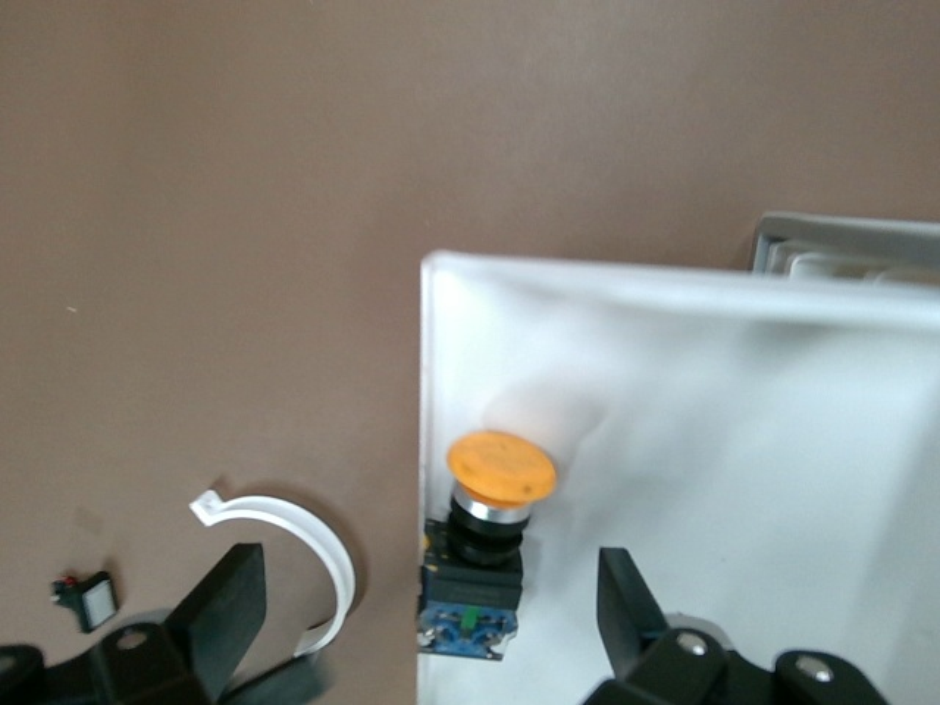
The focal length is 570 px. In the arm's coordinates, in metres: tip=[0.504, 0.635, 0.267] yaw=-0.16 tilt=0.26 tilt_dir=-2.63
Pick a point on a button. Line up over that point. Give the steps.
Button: at (486, 551)
Spot straight below the gripper: (464, 495)
Error right in the picture ≈ 0.008 m
Error up in the picture ≈ -0.023 m
Picture right, in the arm's axes = (cos(yaw), sin(yaw)) = (cos(-0.16), sin(-0.16)) = (0.987, -0.159)
Picture up, in the arm's axes = (-sin(yaw), cos(yaw)) = (0.159, 0.987)
Move = error right × picture right + error up × picture up = 0.008 × (0.987, -0.159) + (-0.023) × (0.159, 0.987) = (0.004, -0.024) m
Goal = tip + move = (0.504, 0.635) + (0.004, -0.024) = (0.508, 0.611) m
Length of the move = √(0.004² + (-0.024)²) = 0.024 m
Already lined up (within 0.02 m)? 0.024 ≥ 0.02, so no
